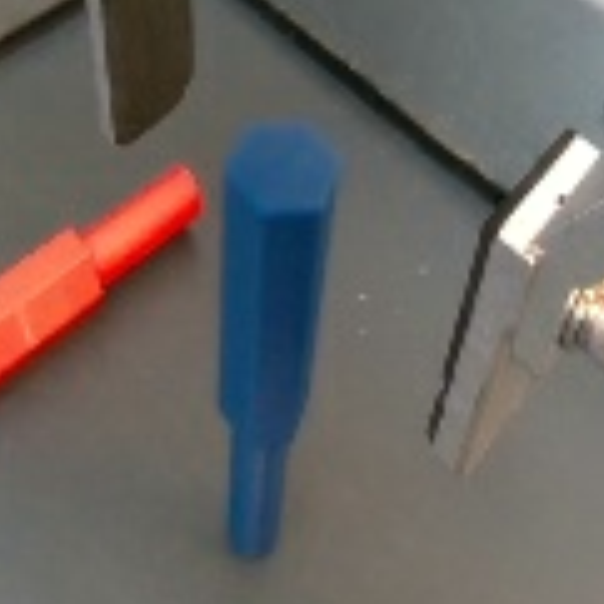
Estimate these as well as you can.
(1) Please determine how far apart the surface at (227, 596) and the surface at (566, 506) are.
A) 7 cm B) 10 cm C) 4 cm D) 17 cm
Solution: B
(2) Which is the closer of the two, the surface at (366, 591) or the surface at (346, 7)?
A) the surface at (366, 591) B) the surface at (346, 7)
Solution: A
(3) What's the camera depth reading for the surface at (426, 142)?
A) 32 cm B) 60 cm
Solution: A
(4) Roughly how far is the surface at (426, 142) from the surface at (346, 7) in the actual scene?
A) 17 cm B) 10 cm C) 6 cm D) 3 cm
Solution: C
